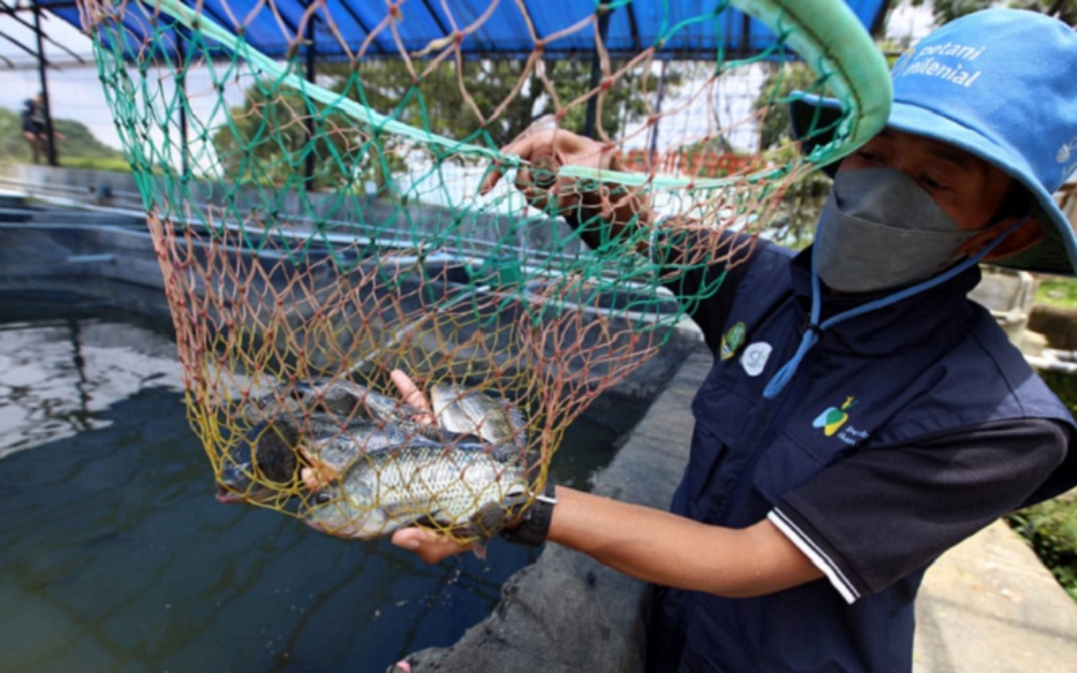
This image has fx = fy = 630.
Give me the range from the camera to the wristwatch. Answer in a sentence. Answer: The photo places the wristwatch at a depth of 537 millimetres.
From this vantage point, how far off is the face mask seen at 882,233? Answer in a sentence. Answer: From the viewpoint of this photo, the face mask seen at 882,233 is 521 millimetres away.
